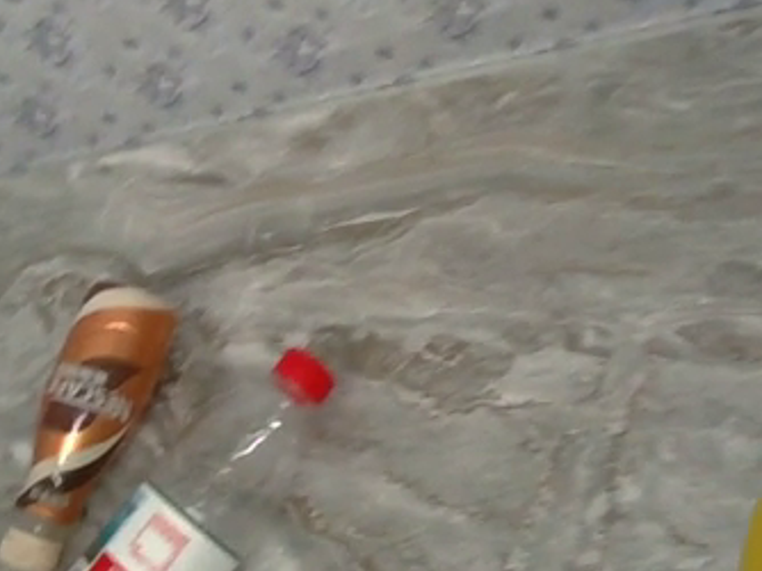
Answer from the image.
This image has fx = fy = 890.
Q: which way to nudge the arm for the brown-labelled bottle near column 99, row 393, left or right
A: Left
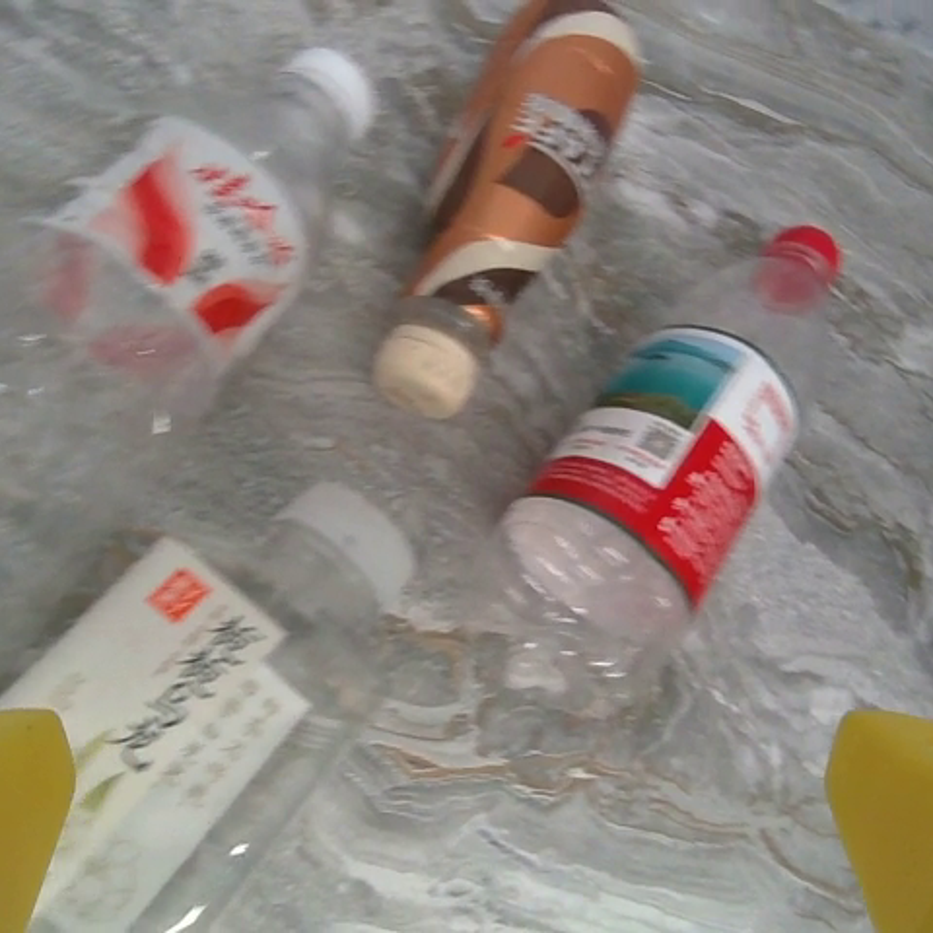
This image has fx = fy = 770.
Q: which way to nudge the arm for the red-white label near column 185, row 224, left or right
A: Left
